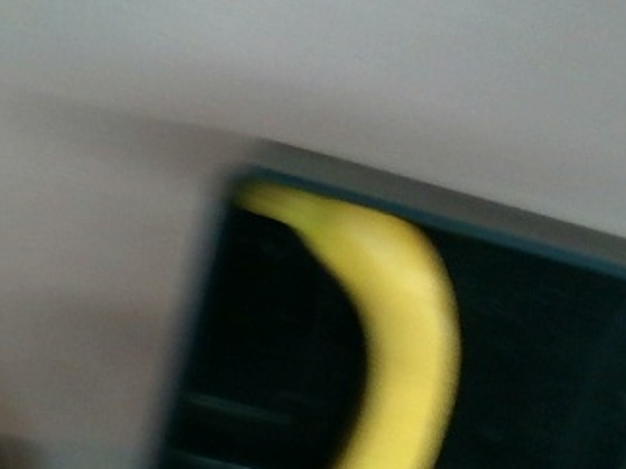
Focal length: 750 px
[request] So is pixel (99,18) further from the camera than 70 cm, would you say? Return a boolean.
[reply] false
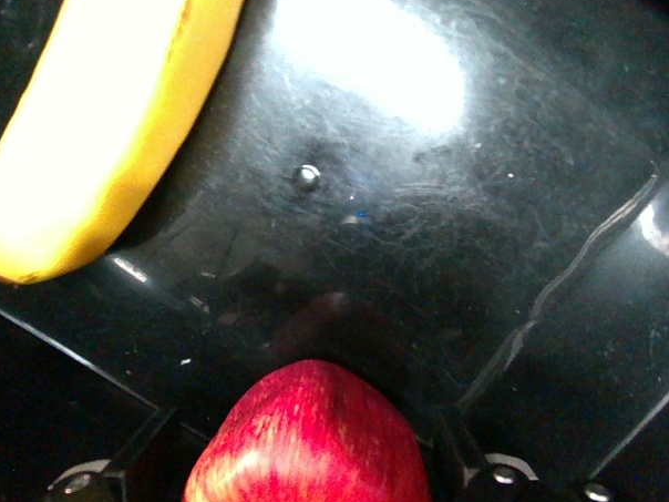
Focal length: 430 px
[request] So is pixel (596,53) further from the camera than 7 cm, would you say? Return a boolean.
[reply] true
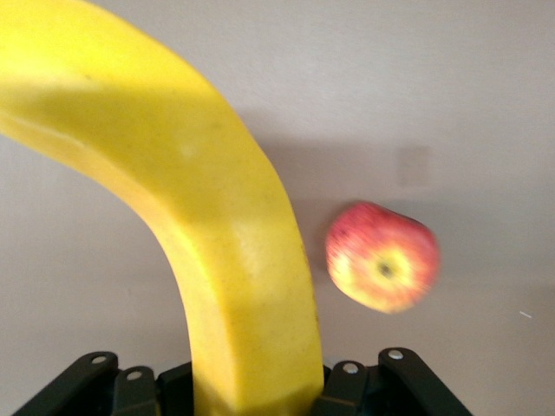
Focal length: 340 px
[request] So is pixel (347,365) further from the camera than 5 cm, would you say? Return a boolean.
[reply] true
